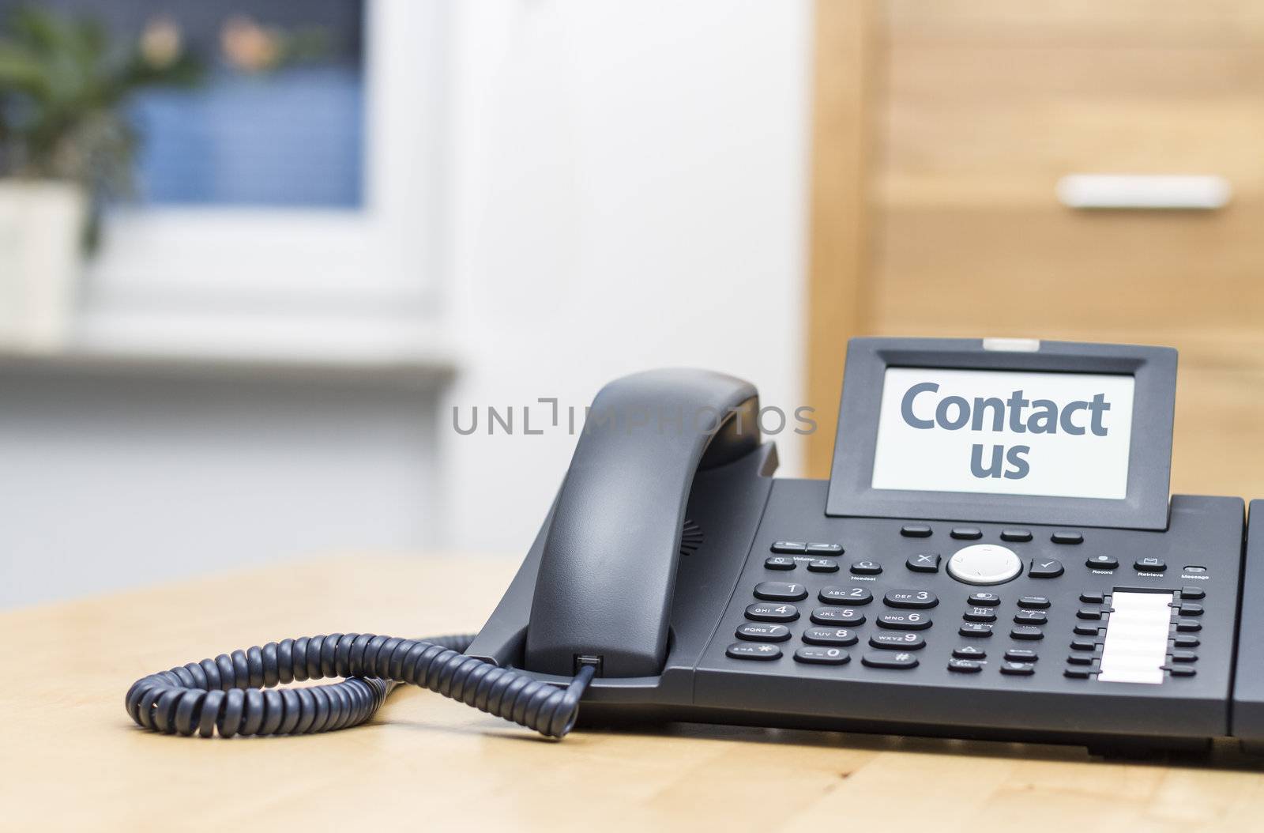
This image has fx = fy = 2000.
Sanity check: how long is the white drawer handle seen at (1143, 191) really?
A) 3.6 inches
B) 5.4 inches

B

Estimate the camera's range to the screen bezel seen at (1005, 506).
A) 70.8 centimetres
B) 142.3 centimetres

A

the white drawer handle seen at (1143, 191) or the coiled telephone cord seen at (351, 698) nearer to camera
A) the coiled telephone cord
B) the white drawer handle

A

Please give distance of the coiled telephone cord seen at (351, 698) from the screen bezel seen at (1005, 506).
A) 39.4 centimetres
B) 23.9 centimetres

B

